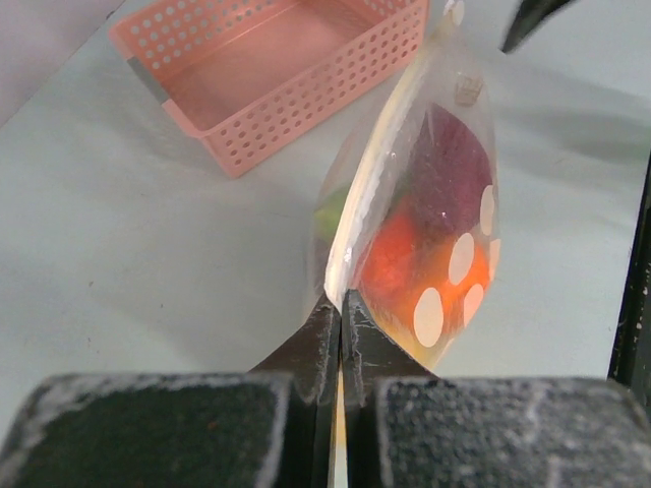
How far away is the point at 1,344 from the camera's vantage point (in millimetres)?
414

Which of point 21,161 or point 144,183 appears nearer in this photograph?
point 144,183

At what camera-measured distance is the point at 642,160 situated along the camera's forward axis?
0.41m

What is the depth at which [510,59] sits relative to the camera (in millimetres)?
491

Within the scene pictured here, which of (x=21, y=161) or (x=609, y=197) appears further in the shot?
(x=21, y=161)

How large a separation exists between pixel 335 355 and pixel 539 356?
30.6 cm

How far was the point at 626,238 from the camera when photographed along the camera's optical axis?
0.38 m

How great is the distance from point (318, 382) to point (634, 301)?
378 millimetres

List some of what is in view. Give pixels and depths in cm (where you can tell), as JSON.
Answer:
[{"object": "orange food", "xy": [390, 266]}, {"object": "pale zipper", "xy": [367, 198]}, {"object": "basket", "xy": [271, 61], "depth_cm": 53.5}]

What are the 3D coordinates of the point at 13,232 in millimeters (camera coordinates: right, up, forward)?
(-327, 12, 473)

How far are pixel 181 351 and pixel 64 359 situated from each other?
10.8 centimetres

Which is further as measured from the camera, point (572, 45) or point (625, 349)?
point (572, 45)

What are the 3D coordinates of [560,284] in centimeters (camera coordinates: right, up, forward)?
(20.3, -3.5, 36.6)

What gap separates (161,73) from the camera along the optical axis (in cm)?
53.8

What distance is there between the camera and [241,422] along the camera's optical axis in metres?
0.03

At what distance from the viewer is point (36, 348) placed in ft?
1.34

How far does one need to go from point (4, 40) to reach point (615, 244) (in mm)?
716

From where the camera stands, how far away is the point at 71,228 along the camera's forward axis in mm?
464
